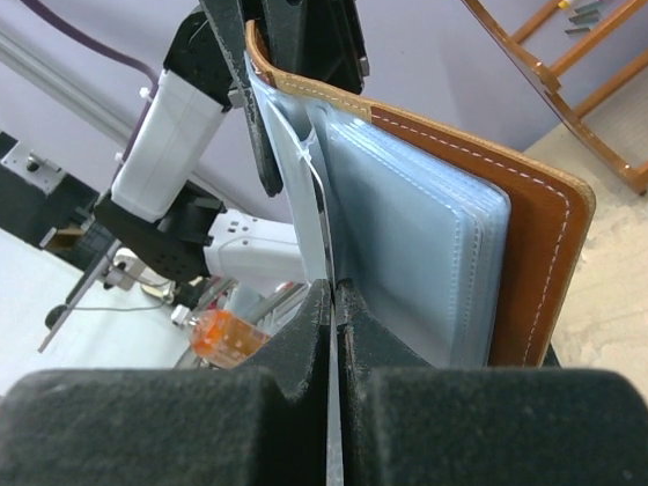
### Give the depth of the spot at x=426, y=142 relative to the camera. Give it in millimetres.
approx. 111 mm

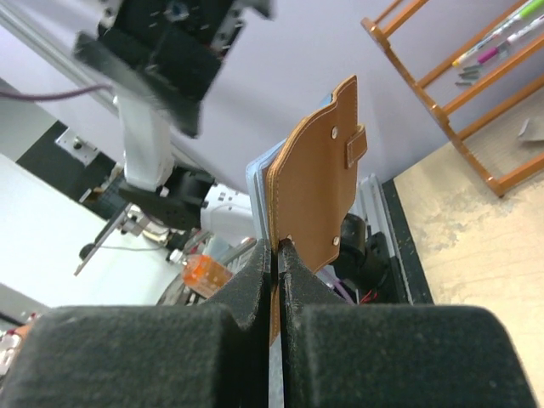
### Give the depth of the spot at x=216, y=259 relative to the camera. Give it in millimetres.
approx. 1343 mm

